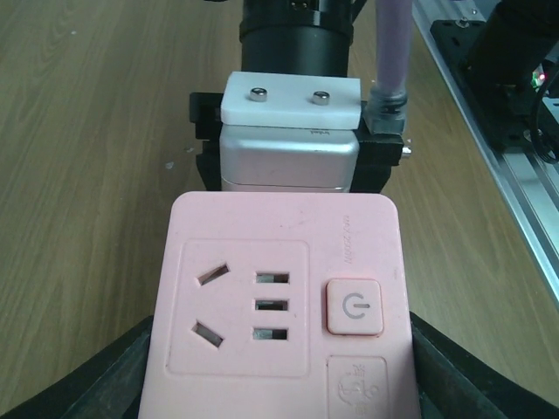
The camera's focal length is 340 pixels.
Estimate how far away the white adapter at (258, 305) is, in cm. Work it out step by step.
Real size: about 5.8 cm
Edges: (156, 305), (407, 305)
Size in the image = 407 - 156 = 251 px
Depth = focal length * real size / size in the image = 340 * 5.8 / 251 = 7.9 cm
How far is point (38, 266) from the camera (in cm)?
22.6
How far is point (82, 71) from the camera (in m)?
0.332
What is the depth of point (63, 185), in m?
0.261
